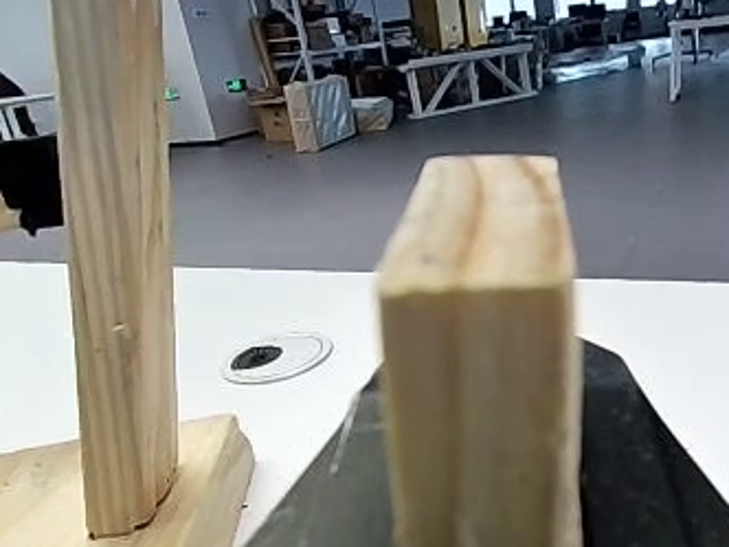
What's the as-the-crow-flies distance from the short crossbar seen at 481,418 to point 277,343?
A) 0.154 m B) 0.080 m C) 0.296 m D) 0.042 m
C

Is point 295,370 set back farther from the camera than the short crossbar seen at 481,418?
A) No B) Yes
B

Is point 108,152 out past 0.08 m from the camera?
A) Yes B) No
A

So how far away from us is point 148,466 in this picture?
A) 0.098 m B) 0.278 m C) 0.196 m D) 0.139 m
C

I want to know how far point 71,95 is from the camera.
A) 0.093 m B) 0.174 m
B

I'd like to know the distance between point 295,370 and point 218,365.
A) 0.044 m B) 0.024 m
A

